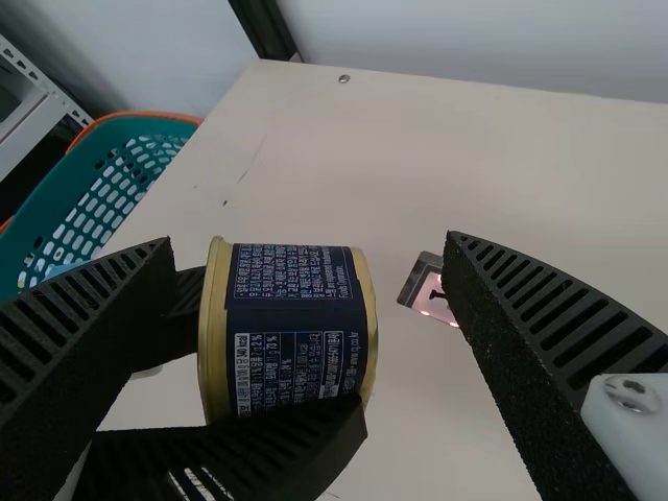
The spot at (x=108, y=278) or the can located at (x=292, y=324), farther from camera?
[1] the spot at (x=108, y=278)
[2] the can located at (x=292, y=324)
[2]
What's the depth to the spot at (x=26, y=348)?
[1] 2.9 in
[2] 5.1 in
[1]
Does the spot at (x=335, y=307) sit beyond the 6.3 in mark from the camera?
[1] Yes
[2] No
[2]
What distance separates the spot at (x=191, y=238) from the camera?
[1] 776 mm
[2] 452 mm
[2]
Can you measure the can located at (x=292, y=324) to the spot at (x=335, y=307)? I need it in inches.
0.5 in
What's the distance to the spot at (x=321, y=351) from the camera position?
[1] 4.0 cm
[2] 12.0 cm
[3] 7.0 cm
[2]
